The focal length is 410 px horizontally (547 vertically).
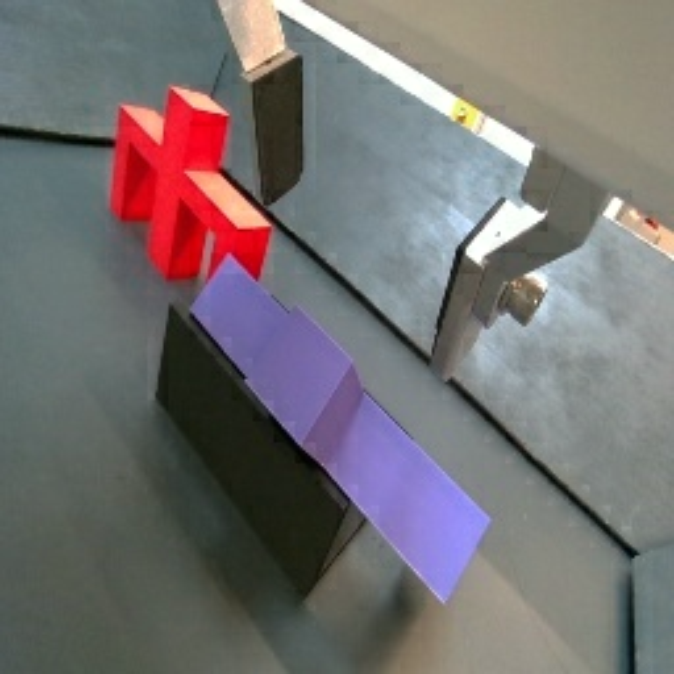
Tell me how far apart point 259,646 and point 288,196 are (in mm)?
374

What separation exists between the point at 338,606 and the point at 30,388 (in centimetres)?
17.4

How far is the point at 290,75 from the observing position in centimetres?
14.1

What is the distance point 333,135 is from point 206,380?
35.4 centimetres

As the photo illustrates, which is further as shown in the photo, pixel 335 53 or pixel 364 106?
pixel 335 53

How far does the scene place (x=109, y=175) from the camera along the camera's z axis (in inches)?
15.49

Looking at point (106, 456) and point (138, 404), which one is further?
point (138, 404)

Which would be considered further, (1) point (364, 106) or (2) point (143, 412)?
(1) point (364, 106)

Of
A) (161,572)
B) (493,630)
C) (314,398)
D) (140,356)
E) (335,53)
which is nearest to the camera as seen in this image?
(314,398)

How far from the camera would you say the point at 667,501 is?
32.0 centimetres

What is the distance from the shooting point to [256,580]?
0.617 ft

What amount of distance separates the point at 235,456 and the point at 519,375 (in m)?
0.28

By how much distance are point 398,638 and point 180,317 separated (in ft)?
0.52

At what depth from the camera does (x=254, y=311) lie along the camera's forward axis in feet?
0.67

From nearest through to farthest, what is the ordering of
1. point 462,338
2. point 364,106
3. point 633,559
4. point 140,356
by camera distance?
1. point 462,338
2. point 140,356
3. point 633,559
4. point 364,106

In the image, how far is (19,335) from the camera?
0.23 meters

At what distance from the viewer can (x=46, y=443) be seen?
7.51 inches

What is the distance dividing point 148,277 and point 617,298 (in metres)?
0.41

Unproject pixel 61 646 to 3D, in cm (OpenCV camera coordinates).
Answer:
(-9.4, 8.1, 14.4)

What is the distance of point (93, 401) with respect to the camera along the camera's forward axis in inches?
8.53

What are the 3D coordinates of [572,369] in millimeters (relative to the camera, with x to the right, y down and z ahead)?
(215, 20, 361)

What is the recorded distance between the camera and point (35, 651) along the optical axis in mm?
140

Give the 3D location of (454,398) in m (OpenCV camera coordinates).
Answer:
(0.113, 0.040, 0.371)
